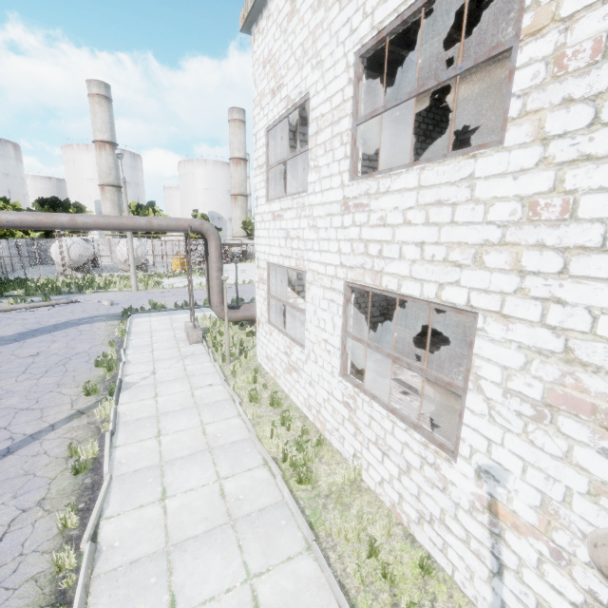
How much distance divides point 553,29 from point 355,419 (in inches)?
239

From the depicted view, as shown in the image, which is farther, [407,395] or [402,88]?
[402,88]

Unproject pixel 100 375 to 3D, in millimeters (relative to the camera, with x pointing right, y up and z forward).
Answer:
(-6944, -2444, 10359)

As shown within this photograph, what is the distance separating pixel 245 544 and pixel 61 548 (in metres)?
2.83

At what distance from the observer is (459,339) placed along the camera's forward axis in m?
13.5

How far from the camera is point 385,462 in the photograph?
549cm

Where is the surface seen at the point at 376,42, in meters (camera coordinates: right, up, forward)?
(1.16, 4.18, 4.86)

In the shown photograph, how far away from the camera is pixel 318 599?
410 centimetres

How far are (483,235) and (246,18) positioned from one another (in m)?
10.1

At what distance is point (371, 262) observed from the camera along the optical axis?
17.5 ft

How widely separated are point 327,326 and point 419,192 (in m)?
3.51

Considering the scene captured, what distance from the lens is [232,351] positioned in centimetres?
1220

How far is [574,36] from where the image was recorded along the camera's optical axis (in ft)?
8.79

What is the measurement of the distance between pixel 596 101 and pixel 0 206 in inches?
2143

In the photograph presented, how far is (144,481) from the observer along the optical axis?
6.00m

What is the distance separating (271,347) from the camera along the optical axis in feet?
33.9

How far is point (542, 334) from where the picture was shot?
309 cm

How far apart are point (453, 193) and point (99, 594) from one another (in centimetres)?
709

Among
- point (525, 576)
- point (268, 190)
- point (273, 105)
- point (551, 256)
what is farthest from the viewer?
point (268, 190)

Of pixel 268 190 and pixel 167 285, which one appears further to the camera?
pixel 167 285

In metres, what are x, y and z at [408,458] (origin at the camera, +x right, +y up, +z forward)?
(1.71, -2.51, 4.95)

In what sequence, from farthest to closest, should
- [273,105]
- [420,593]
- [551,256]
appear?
1. [273,105]
2. [420,593]
3. [551,256]

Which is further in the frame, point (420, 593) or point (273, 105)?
point (273, 105)
